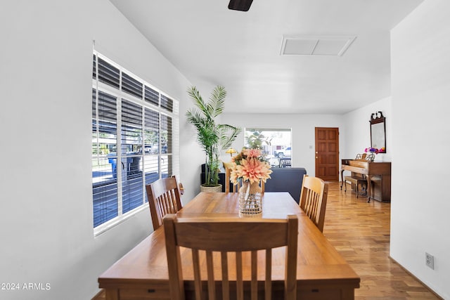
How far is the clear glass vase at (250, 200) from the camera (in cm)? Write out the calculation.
Edge pixels: (249, 182), (249, 214)
Real span ≈ 19.3 cm
Apparent span = 214 - 182 = 32 px
Focal length ≈ 230 px
Distance = focal length · real span / apparent span = 230 · 19.3 / 32 = 138.7 cm
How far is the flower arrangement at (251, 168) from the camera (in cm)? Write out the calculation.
Edge pixels: (230, 167), (271, 167)
Real span ≈ 23.0 cm
Apparent span = 271 - 230 = 41 px
Distance = focal length · real span / apparent span = 230 · 23.0 / 41 = 129.0 cm
